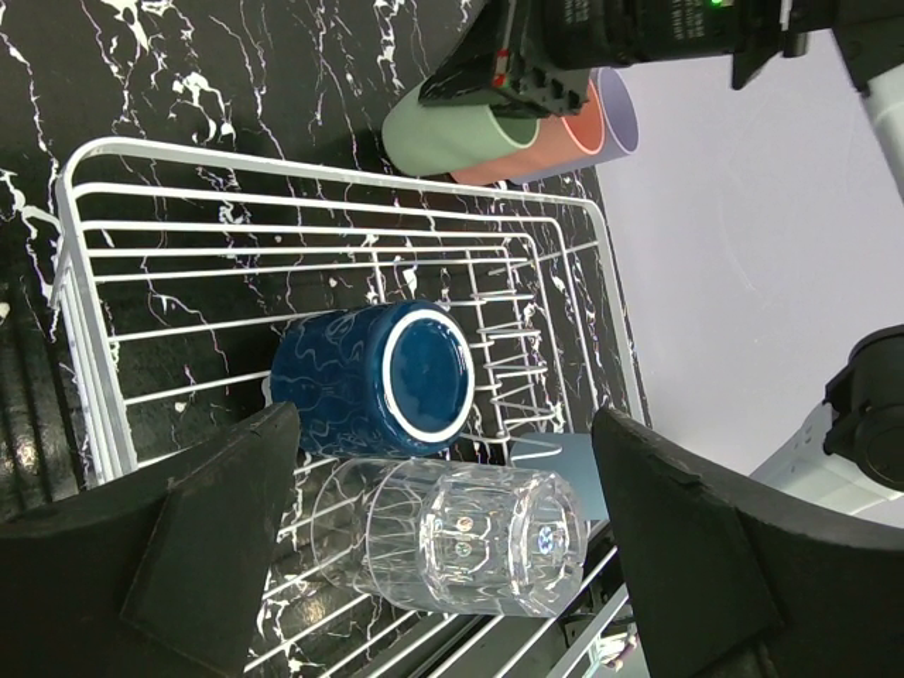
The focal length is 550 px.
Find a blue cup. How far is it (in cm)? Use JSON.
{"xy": [375, 396], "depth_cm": 26.3}
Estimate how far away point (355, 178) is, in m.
0.268
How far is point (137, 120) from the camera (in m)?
0.303
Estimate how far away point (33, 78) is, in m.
0.268
